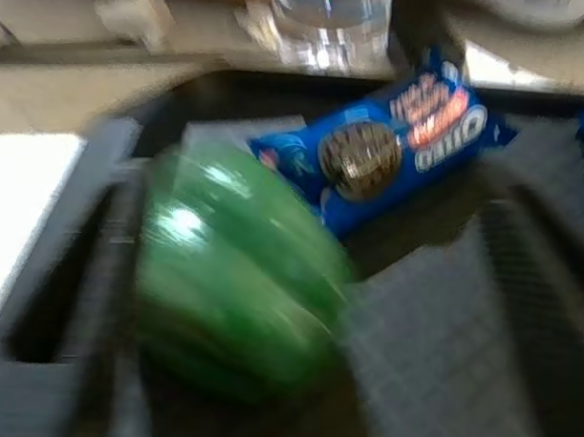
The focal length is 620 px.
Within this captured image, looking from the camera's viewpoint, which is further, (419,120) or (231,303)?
(419,120)

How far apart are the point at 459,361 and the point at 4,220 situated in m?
0.225

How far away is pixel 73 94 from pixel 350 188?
205 mm

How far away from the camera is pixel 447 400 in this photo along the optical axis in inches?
9.36

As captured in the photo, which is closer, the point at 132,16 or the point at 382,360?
the point at 382,360

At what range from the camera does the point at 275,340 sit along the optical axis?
199 mm

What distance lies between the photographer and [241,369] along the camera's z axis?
0.207m

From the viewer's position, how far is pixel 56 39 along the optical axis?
0.407 metres

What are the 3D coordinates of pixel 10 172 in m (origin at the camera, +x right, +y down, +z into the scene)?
(-0.153, -0.025, 0.326)

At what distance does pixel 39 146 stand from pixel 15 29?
12.9cm

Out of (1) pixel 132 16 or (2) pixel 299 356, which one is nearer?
(2) pixel 299 356

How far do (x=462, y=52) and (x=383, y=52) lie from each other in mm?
51

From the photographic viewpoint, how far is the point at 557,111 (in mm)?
339

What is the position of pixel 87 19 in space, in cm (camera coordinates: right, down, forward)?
(-14.5, -14.1, 42.3)

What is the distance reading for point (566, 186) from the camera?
306mm

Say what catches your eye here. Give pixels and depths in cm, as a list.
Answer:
- black tray (442, 347): 25.1 cm

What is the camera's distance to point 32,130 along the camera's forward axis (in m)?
0.348

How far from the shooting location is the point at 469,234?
0.934ft
